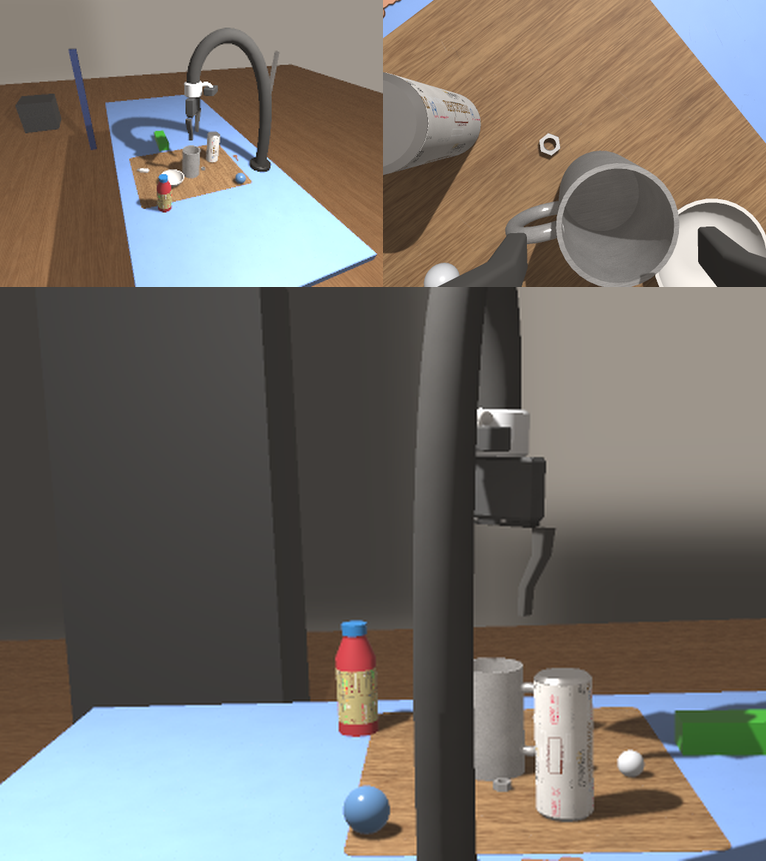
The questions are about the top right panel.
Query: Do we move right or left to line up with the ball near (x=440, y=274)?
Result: Left
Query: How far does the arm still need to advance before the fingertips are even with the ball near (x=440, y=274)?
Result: Roughly 14 cm
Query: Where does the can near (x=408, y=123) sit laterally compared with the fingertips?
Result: Left by 10 cm
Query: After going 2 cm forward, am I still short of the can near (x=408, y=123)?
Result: Yep
